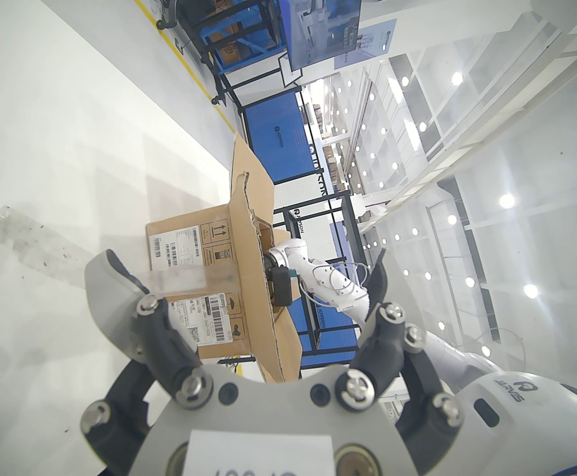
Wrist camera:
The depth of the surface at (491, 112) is 272.1 cm.
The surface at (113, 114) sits 34.0 cm from the camera.
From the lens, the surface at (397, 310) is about 8.0 cm away.
